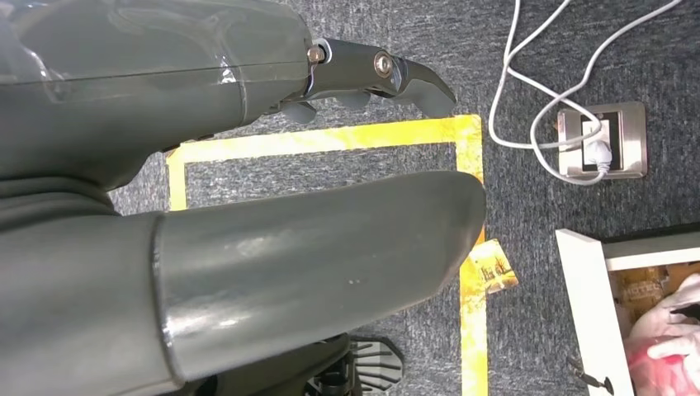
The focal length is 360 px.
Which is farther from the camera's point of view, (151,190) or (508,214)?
(151,190)

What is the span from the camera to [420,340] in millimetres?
700

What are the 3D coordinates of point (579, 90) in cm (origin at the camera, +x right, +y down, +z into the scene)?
(38.3, -18.4, 58.9)

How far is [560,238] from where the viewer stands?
0.597 metres

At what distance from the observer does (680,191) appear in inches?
21.83

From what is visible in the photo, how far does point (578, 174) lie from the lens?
0.591 m

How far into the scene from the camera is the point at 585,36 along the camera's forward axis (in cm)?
58.4

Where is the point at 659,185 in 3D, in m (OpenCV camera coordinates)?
(0.492, -0.025, 0.562)

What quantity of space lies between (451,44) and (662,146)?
37.9cm

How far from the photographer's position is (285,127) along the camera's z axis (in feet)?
2.518

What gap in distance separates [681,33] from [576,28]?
5.63 inches

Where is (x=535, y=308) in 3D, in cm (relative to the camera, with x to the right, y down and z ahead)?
(32.9, 19.2, 63.1)

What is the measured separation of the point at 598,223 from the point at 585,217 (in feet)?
0.073

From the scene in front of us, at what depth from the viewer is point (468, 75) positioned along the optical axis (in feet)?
2.117

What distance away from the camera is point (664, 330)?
0.530 meters

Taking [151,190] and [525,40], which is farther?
[151,190]

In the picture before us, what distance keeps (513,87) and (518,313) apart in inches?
15.78

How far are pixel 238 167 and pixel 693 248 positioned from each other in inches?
30.89

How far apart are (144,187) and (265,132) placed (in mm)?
368

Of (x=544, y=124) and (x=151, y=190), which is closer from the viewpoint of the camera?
(x=544, y=124)

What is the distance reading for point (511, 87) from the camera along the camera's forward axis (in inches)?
24.53
